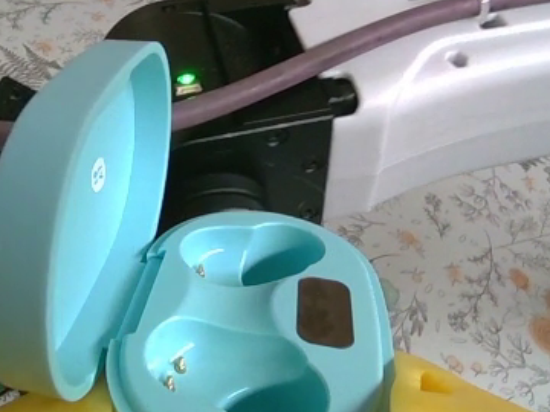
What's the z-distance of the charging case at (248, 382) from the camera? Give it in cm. 8.3 cm
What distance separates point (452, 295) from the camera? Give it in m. 0.503 m
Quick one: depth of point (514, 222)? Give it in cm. 59.2 cm
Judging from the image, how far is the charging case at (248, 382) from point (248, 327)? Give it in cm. 0.8 cm
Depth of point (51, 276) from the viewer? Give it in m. 0.060 m
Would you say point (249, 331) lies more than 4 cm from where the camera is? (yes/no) yes
